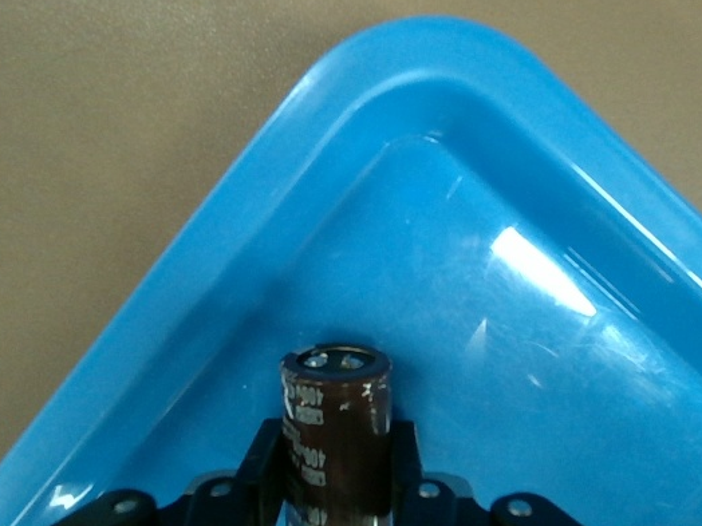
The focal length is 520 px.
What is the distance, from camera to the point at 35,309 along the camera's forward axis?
0.519 feet

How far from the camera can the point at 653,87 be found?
142 millimetres

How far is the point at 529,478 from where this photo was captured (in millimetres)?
160

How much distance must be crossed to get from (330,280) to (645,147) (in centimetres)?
9.7

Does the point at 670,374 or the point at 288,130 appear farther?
the point at 670,374

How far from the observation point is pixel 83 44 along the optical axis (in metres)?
0.145

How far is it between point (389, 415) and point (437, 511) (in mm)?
35

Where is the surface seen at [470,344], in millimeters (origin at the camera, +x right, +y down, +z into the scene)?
(36, 24, 153)

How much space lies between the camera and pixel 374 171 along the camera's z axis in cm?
14.6

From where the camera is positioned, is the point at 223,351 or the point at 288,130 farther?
the point at 223,351

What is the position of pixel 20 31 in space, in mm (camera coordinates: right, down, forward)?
(-90, -63, 145)

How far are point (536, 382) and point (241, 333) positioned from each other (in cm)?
9.0

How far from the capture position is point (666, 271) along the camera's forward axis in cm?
12.2

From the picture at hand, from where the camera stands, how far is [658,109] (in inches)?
5.61

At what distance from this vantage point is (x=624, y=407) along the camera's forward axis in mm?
155

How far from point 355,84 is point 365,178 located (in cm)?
3.5

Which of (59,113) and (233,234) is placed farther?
(59,113)

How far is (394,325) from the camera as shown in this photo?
0.502ft

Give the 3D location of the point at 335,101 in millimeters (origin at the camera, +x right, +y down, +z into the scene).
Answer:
(-3, -36, 115)

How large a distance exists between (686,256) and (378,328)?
0.081 metres

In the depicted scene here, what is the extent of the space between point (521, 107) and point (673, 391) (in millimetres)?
103
